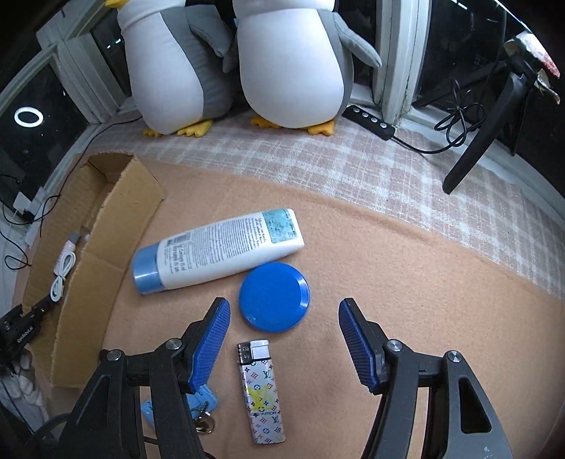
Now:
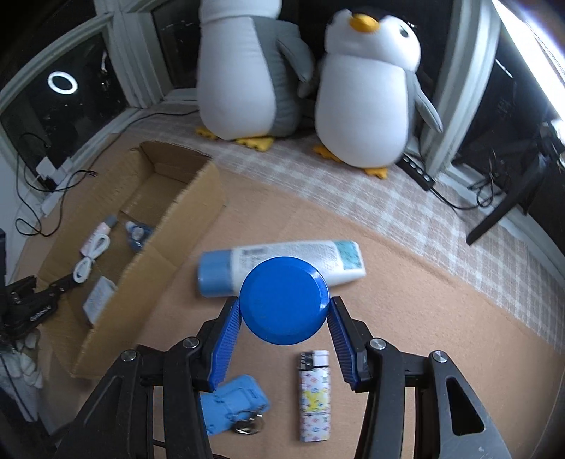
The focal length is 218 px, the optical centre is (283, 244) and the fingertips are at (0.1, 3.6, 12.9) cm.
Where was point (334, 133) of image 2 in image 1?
[261, 99]
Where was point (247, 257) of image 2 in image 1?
[170, 247]
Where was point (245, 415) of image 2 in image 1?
[195, 413]
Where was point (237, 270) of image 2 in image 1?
[162, 262]
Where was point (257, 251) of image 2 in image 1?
[181, 239]
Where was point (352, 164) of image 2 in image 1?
[291, 126]
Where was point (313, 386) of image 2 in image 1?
[254, 383]
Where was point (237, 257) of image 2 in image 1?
[162, 249]
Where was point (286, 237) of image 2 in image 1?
[218, 217]
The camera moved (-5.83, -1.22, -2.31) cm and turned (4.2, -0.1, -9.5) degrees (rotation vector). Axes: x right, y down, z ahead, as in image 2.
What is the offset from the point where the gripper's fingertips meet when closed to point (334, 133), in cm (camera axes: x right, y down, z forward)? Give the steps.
Same point in image 1: (261, 99)
Lens distortion: too large to triangulate
Depth ≈ 23.0 cm
Right of the camera ≈ 6.1 cm
Down from the camera ≈ -13.1 cm
From the fingertips = (right, down, depth) - fingertips = (6.1, -13.1, 23.0) - (0.1, 3.6, 12.9) = (6.0, -16.7, 10.1) cm
Is that point where the fingertips would close? no
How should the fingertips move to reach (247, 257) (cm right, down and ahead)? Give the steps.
Same point in image 1: (170, 247)
Lens distortion: too large to triangulate
Depth ≈ 17.9 cm
Right of the camera = (x - centre x) * depth / focal length = (247 - 283) * 17.9 / 218 = -3.0 cm
Down from the camera = (y - centre y) * depth / focal length = (257 - 244) * 17.9 / 218 = 1.1 cm
From the fingertips = (right, down, depth) - fingertips = (-3.0, 1.1, 17.9) - (0.1, 3.6, 12.9) = (-3.1, -2.5, 5.0) cm
Is that point where the fingertips would close? no
